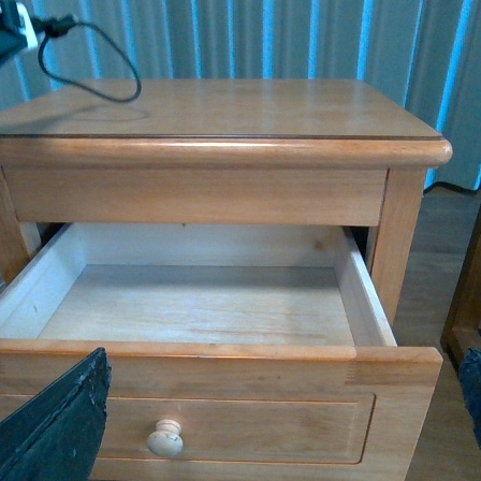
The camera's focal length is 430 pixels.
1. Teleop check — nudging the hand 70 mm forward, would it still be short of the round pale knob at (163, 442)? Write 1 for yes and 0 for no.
1
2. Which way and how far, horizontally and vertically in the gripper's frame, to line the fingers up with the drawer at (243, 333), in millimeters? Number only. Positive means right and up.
-8, -227
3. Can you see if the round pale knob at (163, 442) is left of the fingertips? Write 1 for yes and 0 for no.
1
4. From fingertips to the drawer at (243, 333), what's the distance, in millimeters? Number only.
364
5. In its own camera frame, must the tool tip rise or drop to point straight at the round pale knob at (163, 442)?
down
